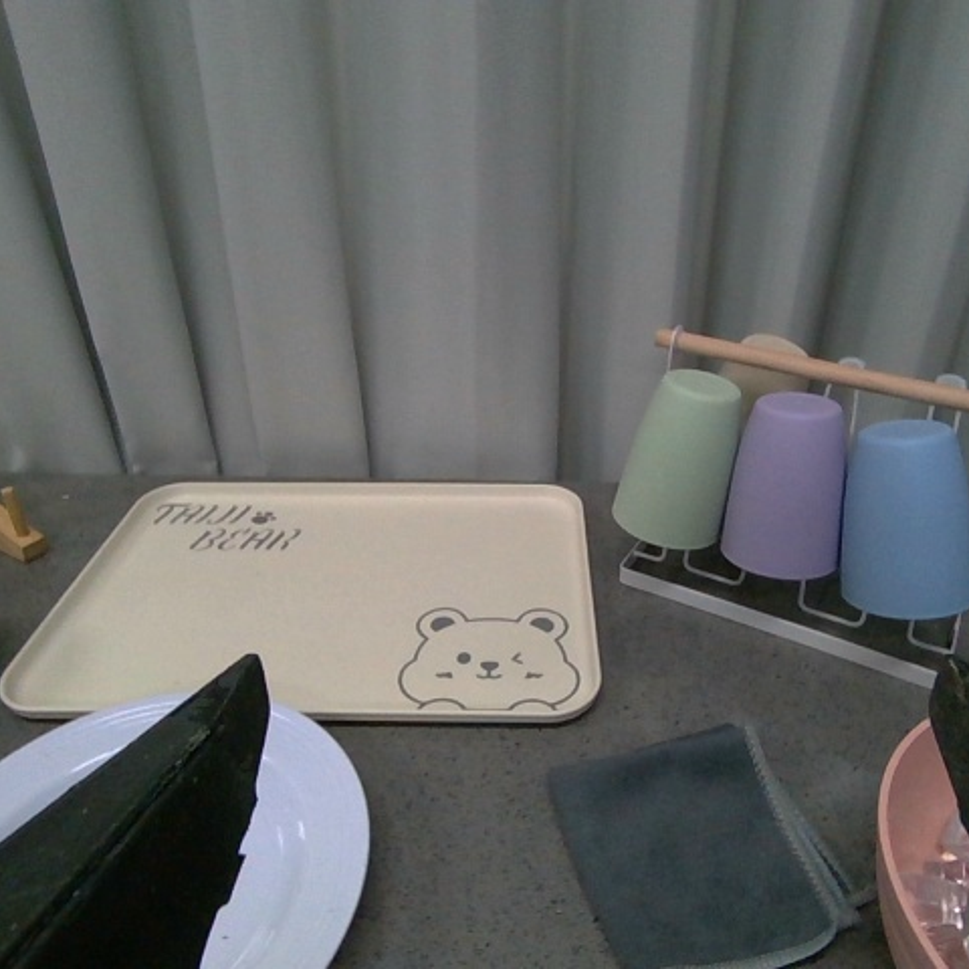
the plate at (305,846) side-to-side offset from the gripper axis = left 4.4 in
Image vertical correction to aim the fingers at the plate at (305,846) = down
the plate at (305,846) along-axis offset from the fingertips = 6.9 in
